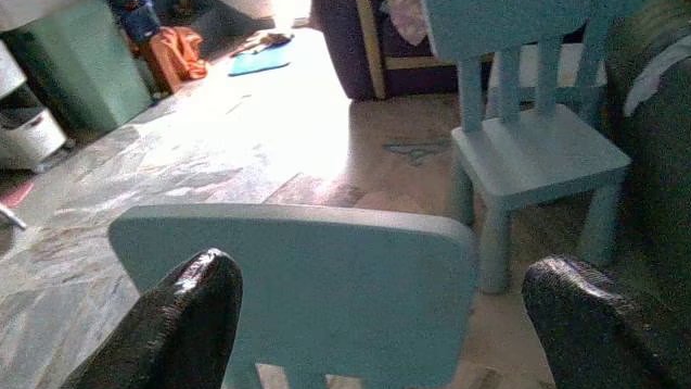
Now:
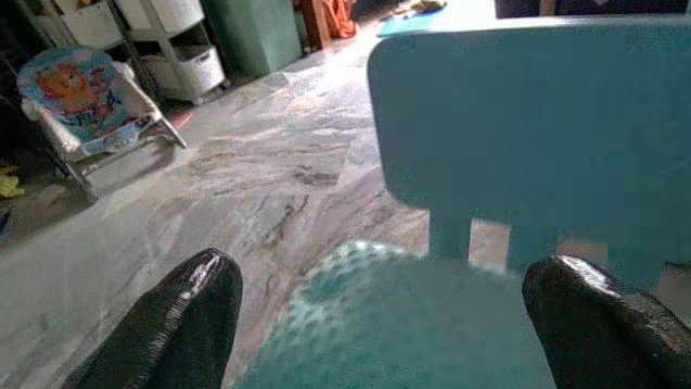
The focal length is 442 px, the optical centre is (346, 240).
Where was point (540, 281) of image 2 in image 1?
on the gripper
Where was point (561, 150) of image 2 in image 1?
[295, 313]
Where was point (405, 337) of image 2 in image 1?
out of view
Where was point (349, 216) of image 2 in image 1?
hidden
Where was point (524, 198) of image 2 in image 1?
[283, 347]
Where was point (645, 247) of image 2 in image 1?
[385, 380]
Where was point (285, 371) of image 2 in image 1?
out of view
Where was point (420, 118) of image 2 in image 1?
hidden
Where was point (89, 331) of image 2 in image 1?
out of view
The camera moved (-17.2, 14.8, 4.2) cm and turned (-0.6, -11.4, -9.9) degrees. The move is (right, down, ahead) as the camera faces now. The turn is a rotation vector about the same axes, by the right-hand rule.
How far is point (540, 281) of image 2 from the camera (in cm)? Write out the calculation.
Same point in image 1: it moves with the camera, so can't triangulate
Depth ≈ 9.4 cm
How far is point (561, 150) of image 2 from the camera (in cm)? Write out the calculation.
Same point in image 1: (295, 313)
Lens distortion: small
With the camera's turn undone = (295, 313) rotated by (0.6, 11.4, 9.9) degrees = (372, 306)
Parallax in x = 372 - 561 = -189 px
Pixels from centre = 372 - 346 = 26 px
Depth = (focal length * move right - pixels from centre * move ahead) / parallax = (442 * (-17.2) - 26 * 4.2) / (-189) = (-7602.4 - 109.2) / (-189) = -7711.6 / (-189) = 40.8 cm
